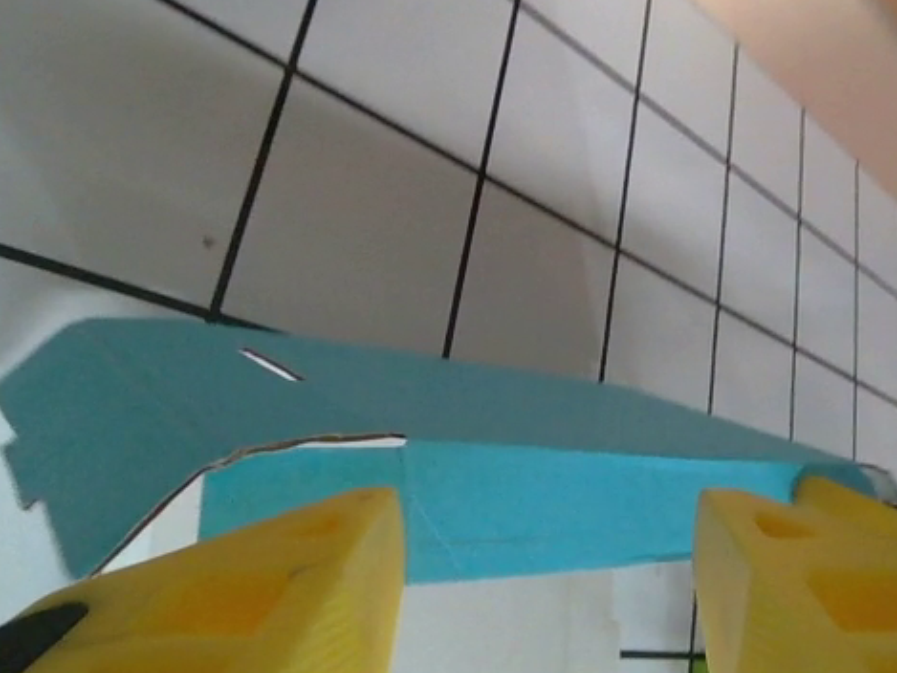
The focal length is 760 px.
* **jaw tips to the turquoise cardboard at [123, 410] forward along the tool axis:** 4.7 centimetres
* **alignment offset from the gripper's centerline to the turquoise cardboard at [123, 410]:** left by 8.1 centimetres; down by 2.0 centimetres
